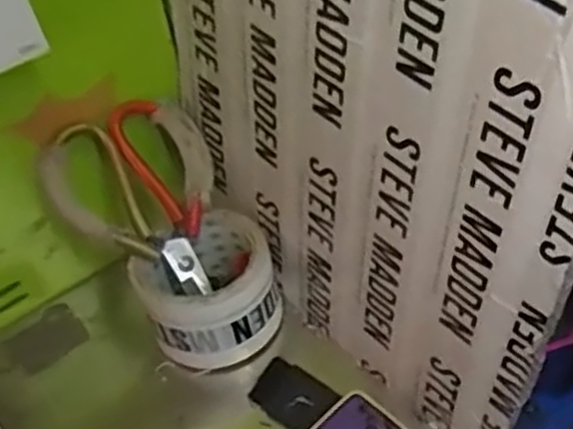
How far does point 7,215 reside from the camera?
0.580m

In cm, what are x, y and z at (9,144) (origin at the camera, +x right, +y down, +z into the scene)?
(-18.2, -4.5, 55.2)

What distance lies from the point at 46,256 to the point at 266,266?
186mm

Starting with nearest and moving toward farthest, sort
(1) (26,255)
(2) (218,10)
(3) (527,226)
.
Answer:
1. (3) (527,226)
2. (2) (218,10)
3. (1) (26,255)

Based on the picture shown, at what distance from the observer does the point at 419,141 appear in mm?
402

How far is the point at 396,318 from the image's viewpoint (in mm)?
493

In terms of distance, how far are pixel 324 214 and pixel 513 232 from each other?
167 millimetres

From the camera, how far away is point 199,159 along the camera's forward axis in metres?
0.588

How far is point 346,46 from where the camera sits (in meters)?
0.421

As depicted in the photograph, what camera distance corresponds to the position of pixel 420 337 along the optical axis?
0.474 m

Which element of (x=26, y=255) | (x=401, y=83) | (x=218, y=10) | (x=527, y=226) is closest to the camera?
(x=527, y=226)

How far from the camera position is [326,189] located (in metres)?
0.494

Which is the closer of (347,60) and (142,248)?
(347,60)

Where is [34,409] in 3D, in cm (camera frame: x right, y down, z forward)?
(-21.3, 17.0, 68.1)

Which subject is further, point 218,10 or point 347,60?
point 218,10

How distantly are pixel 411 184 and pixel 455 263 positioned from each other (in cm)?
5.1

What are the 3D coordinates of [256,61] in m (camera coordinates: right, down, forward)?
(-0.017, -0.097, 0.504)

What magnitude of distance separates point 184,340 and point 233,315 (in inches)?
1.67

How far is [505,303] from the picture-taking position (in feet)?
1.291

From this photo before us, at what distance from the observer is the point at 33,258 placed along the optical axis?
2.013ft

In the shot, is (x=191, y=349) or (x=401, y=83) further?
(x=191, y=349)

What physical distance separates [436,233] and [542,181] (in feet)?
0.299

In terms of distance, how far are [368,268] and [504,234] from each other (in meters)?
0.135
